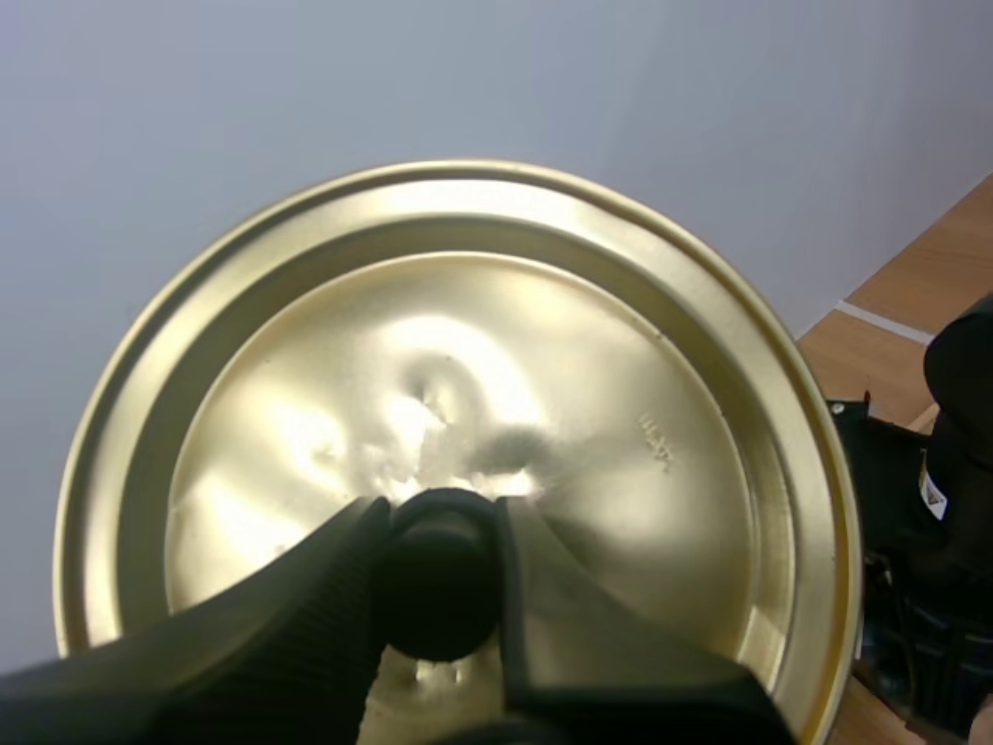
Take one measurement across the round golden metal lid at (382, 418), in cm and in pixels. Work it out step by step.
Real size: about 16.8 cm
Endpoints: (99, 385), (846, 474)
Apparent size = sqrt((846 - 99)^2 + (474 - 385)^2) = 752 px
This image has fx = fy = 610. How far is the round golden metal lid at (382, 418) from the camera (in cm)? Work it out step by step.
Depth = focal length * real size / apparent size = 610 * 16.8 / 752 = 13.6 cm
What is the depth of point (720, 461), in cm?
14.1
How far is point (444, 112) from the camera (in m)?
0.352
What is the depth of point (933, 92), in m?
0.552
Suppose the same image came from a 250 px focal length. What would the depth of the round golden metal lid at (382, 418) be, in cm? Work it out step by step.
Depth = focal length * real size / apparent size = 250 * 16.8 / 752 = 5.6 cm
